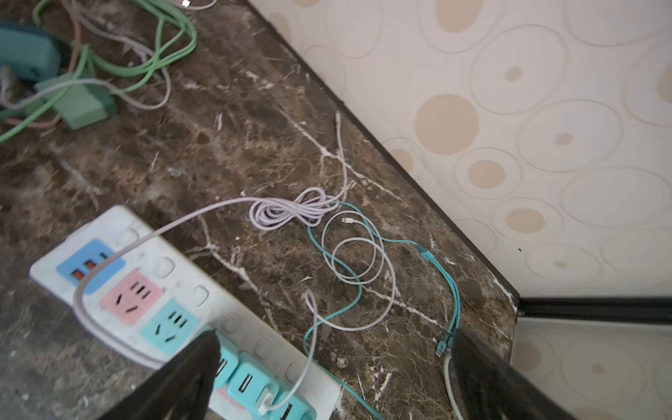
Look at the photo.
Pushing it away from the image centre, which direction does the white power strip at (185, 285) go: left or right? left
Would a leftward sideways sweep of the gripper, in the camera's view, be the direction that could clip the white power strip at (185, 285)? yes
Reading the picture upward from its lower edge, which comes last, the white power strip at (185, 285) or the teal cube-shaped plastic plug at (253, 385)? the white power strip
